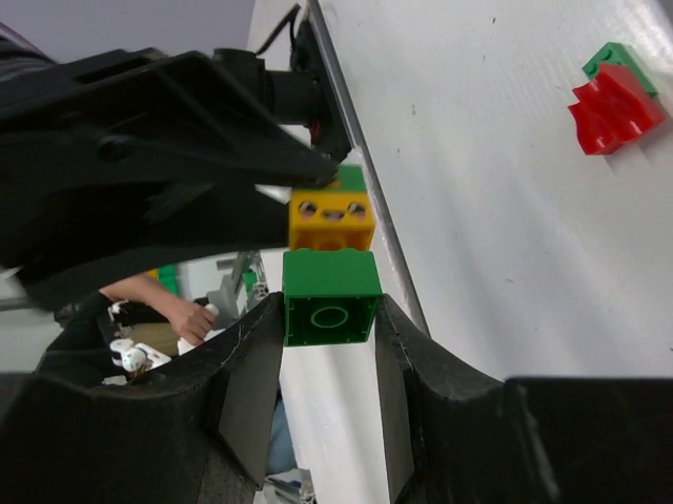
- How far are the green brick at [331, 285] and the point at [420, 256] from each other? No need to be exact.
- The vector from the green brick at [331, 285] to the point at [420, 256] has a length of 242 millimeters.
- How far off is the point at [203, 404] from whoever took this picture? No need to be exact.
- The camera depth at the point at [203, 404] is 64 millimeters.
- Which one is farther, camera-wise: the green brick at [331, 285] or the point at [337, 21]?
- Of the green brick at [331, 285] and the point at [337, 21], the more remote from the camera is the point at [337, 21].
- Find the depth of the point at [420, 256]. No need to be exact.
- The point at [420, 256] sits 364 millimeters from the camera.
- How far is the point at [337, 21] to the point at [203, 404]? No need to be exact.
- Going straight from the point at [337, 21] to the point at [203, 404] covers 477 millimeters.
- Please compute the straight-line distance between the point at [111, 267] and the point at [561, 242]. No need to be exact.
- Between the point at [111, 267] and the point at [561, 242], the distance is 231 millimeters.
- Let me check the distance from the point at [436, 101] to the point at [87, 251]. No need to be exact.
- The actual distance between the point at [436, 101] and the point at [87, 251] is close to 260 millimeters.
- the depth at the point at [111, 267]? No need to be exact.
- As far as I can tell, the point at [111, 267] is 171 millimeters from the camera.
